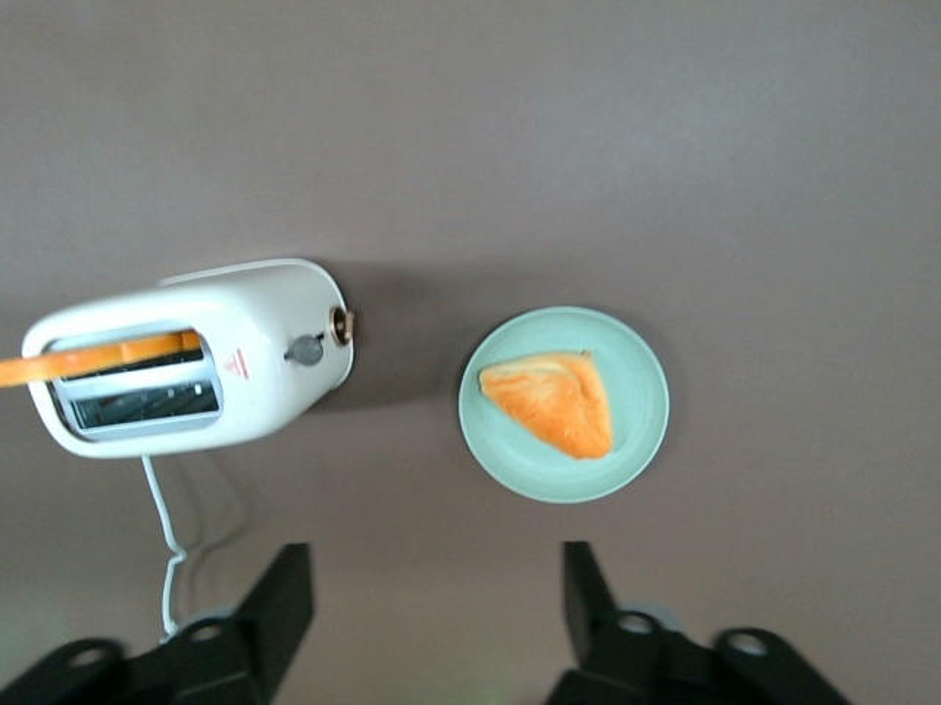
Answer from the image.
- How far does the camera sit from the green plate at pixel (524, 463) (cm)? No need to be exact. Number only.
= 58
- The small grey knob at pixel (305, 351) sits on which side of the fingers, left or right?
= left
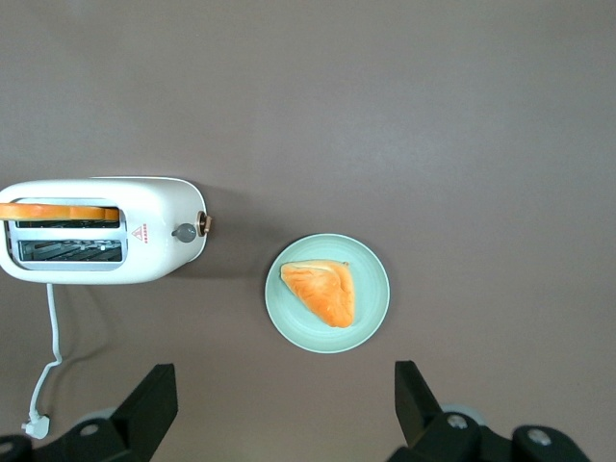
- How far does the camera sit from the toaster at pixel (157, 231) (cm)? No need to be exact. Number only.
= 45
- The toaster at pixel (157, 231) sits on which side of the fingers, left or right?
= left
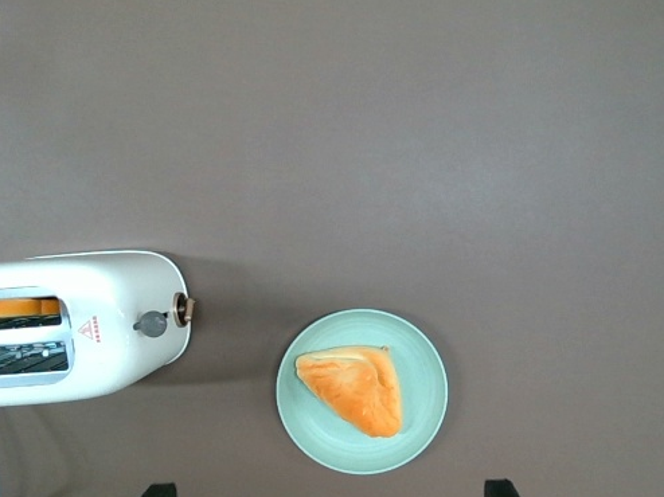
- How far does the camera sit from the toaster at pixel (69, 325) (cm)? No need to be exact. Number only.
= 46
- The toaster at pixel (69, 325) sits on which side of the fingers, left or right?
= left
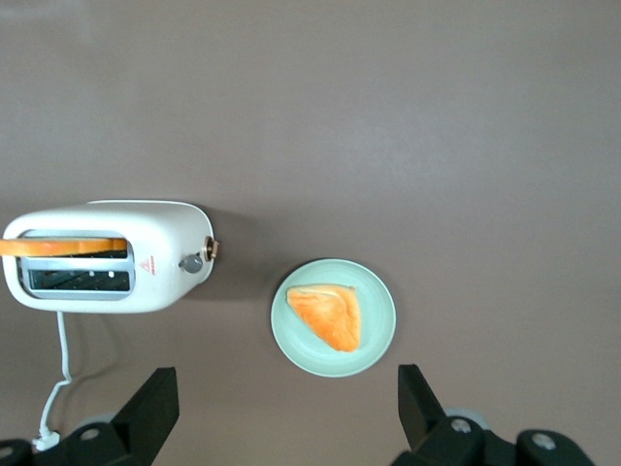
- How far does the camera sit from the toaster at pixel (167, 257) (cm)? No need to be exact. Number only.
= 46
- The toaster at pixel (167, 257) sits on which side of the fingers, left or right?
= left
